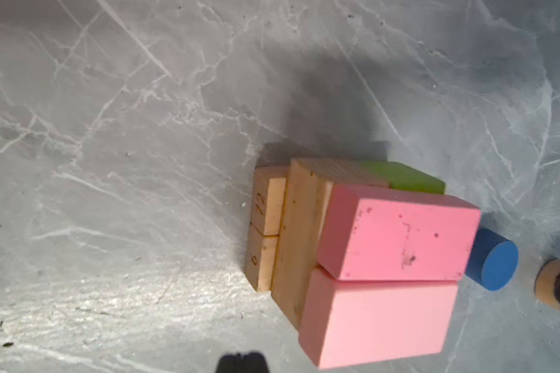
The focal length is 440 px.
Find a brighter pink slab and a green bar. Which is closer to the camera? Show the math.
Brighter pink slab: at (364, 322), depth ≈ 15.8 cm
Green bar: at (407, 179), depth ≈ 17.9 cm
Comparison: 15.8 < 17.9
Closer to the camera: brighter pink slab
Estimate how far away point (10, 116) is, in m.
0.153
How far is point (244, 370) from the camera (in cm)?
8.6
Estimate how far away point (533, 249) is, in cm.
28.9
